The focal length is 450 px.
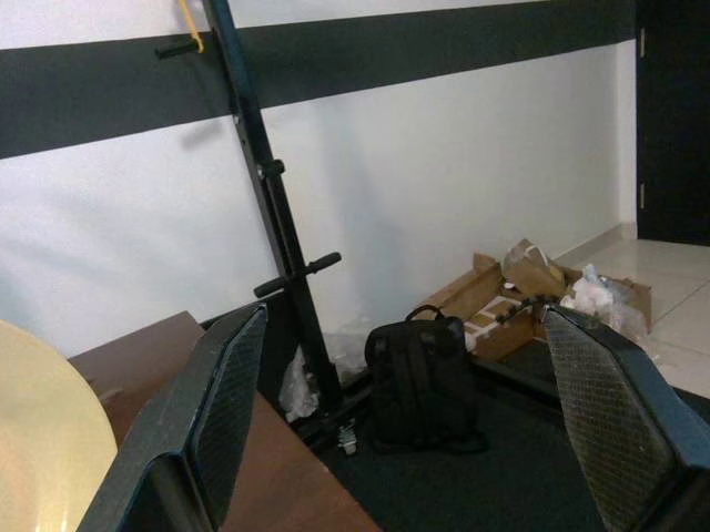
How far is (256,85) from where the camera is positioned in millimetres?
1111

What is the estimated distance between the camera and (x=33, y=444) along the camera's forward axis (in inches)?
9.05

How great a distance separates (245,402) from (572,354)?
0.230 ft

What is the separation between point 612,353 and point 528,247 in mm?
1536

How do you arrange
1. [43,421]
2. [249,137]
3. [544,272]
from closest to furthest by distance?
[43,421], [249,137], [544,272]

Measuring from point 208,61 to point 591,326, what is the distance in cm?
113.3

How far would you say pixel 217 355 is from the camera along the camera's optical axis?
84 mm

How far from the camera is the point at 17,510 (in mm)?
221

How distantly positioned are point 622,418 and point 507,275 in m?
1.484

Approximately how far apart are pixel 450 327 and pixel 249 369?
43.44 inches

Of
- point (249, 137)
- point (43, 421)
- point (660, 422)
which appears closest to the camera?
point (660, 422)

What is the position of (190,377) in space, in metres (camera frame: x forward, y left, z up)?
(0.079, 0.030, -0.021)

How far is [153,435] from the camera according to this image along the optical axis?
6.9 centimetres

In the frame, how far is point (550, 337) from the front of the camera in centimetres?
10.8

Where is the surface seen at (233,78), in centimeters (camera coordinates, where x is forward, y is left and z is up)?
(92.8, 25.5, 37.5)

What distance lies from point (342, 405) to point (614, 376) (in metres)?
1.175

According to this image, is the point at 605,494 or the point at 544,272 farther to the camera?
the point at 544,272

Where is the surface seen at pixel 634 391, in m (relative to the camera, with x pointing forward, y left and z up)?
(0.075, -0.047, -0.022)

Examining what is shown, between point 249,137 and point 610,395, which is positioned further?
point 249,137

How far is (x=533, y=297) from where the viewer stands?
142.3cm

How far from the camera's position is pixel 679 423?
2.66 inches

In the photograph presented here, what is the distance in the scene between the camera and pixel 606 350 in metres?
0.084

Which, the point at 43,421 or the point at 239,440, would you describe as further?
the point at 43,421
